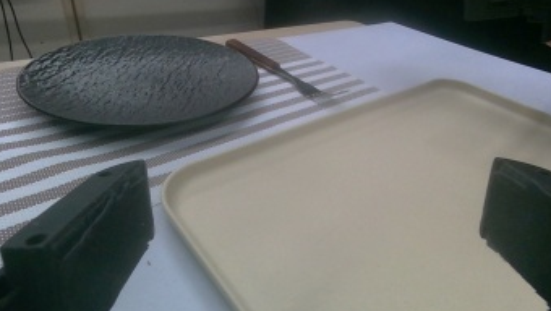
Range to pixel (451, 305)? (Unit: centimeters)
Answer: 18.0 cm
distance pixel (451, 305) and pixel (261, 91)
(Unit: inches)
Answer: 10.3 in
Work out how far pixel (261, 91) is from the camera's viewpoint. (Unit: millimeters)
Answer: 371 mm
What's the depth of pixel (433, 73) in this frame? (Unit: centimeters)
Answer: 46.6 cm
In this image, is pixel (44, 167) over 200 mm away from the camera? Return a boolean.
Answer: true
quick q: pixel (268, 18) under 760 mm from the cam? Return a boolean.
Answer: false
